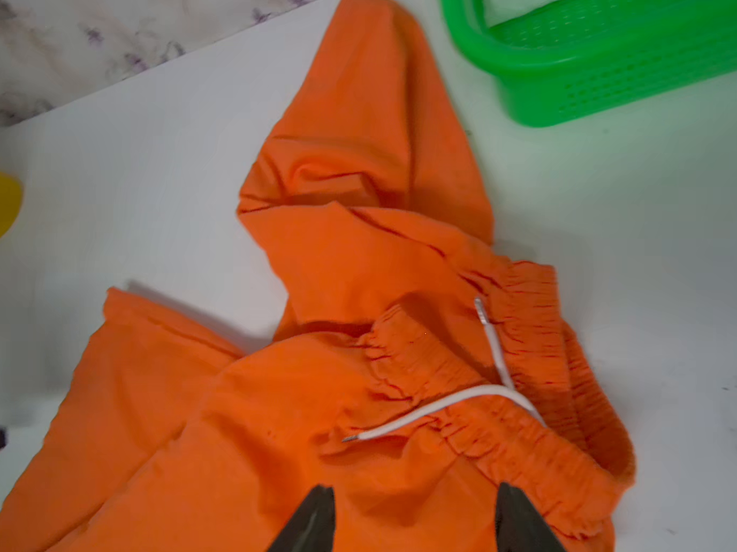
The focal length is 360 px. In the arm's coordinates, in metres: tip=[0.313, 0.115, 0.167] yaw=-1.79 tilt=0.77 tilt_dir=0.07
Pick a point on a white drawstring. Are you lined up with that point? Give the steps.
White drawstring: pixel (485, 390)
Going straight down, the gripper lands at: (461, 453)
Gap right in the picture ≈ 0.015 m
Gap up in the picture ≈ 0.032 m
Picture right, in the arm's axes = (cos(yaw), sin(yaw)) = (cos(-1.79), sin(-1.79)) = (-0.217, -0.976)
Picture up, in the arm's axes = (-sin(yaw), cos(yaw)) = (0.976, -0.217)
Move = gap right × picture right + gap up × picture up = 0.015 × (-0.217, -0.976) + 0.032 × (0.976, -0.217) = (0.028, -0.022) m
New position = tip + move = (0.313, 0.115) + (0.028, -0.022) = (0.341, 0.093) m
Distance to move = √(0.028² + (-0.022)²) = 0.036 m
Lined up (within 0.02 m)? 0.036 ≥ 0.02, so no
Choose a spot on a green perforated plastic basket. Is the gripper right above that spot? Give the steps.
Green perforated plastic basket: pixel (627, 40)
Going straight down, the gripper lands at: (461, 453)
Gap right in the picture ≈ 0.100 m
Gap up in the picture ≈ 0.203 m
Picture right, in the arm's axes = (cos(yaw), sin(yaw)) = (cos(-1.79), sin(-1.79)) = (-0.217, -0.976)
Picture up, in the arm's axes = (-sin(yaw), cos(yaw)) = (0.976, -0.217)
Move = gap right × picture right + gap up × picture up = 0.100 × (-0.217, -0.976) + 0.203 × (0.976, -0.217) = (0.176, -0.142) m
New position = tip + move = (0.313, 0.115) + (0.176, -0.142) = (0.489, -0.027) m
Distance to move = √(0.176² + (-0.142)²) = 0.226 m
Lined up (within 0.02 m)? 0.226 ≥ 0.02, so no
